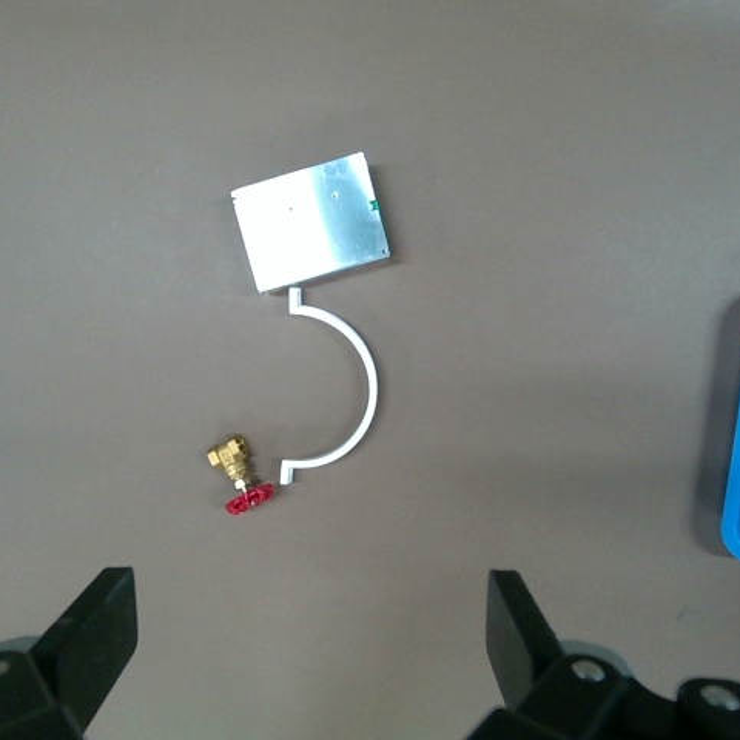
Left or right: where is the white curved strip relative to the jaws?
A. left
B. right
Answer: A
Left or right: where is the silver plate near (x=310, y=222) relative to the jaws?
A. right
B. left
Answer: B
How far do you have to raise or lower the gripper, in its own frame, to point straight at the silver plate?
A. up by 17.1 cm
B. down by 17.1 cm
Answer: A
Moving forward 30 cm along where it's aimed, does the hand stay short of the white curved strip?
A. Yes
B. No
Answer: A
